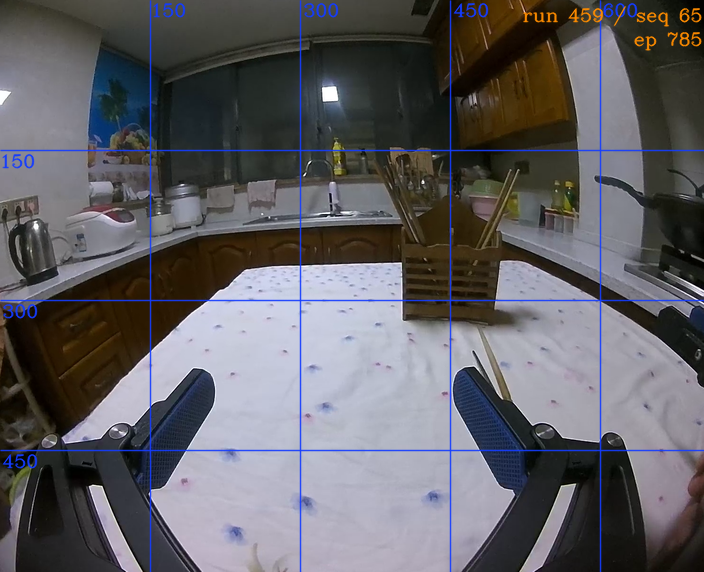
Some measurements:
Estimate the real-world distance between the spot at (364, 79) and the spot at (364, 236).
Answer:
The estimated distance from the spot at (364, 236) to the spot at (364, 79) is 136.7 cm.
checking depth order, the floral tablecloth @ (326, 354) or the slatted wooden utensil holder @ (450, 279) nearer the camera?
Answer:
The nearer to the camera, of the floral tablecloth @ (326, 354) and the slatted wooden utensil holder @ (450, 279), is the floral tablecloth.
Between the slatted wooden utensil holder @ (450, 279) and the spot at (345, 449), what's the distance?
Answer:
A string stretched from the slatted wooden utensil holder @ (450, 279) to the spot at (345, 449) would measure 27.8 cm.
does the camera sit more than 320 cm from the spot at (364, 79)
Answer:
no
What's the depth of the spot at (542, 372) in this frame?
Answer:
The distance between the lens and the spot at (542, 372) is 27.3 cm.
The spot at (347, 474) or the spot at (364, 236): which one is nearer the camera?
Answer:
The nearer to the camera, of the spot at (347, 474) and the spot at (364, 236), is the spot at (347, 474).
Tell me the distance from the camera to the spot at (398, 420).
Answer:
The depth of the spot at (398, 420) is 23.4 cm.
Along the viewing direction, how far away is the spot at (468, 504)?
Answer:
The spot at (468, 504) lies at roughly 14.4 cm from the camera.
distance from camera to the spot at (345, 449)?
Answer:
From the lens, the spot at (345, 449) is about 20.3 cm away.
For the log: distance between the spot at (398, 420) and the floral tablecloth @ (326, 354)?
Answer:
The direct distance between the spot at (398, 420) and the floral tablecloth @ (326, 354) works out to 13.7 cm.
